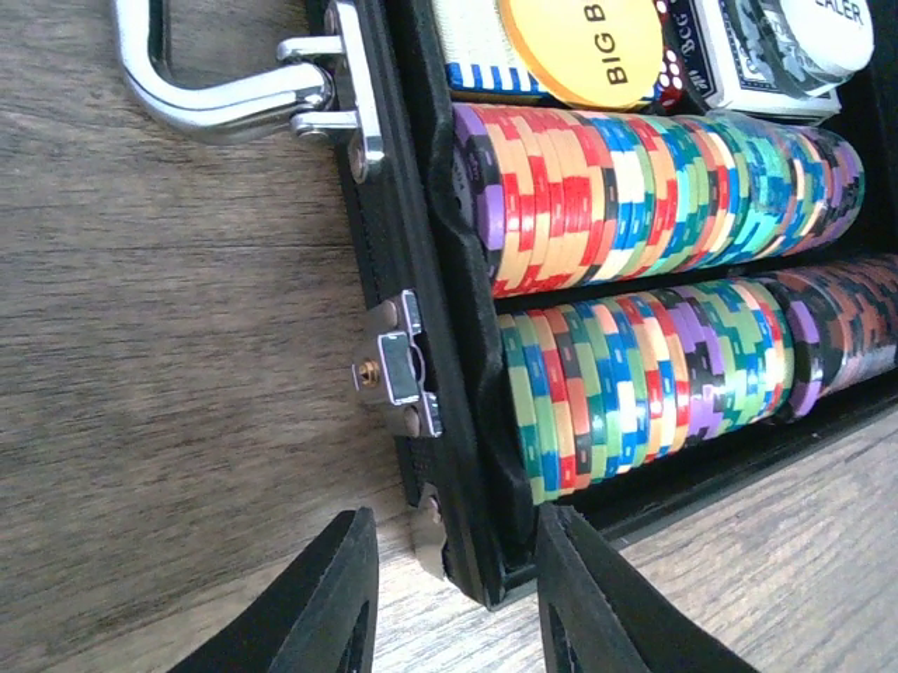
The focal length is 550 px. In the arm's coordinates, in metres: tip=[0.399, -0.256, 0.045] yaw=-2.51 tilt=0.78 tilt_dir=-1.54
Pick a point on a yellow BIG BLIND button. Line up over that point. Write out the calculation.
Yellow BIG BLIND button: at (594, 52)
Where the gripper would land: (458, 541)
Gap right in the image ~ 0.036 m
Gap up in the image ~ 0.107 m
Image right, in the arm's axes = (cos(yaw), sin(yaw)) = (cos(-2.51), sin(-2.51)) = (-0.807, -0.590)
Image up, in the arm's axes = (-sin(yaw), cos(yaw)) = (0.590, -0.807)
Move = gap right * image right + gap up * image up = 0.036 * (-0.807, -0.590) + 0.107 * (0.590, -0.807) = (0.034, -0.108) m
Goal = tip + move = (0.399, -0.256) + (0.034, -0.108) = (0.433, -0.364) m
Distance to move = sqrt(0.034**2 + (-0.108)**2) = 0.113 m
Lined up already (within 0.02 m)? 0.113 >= 0.02, so no
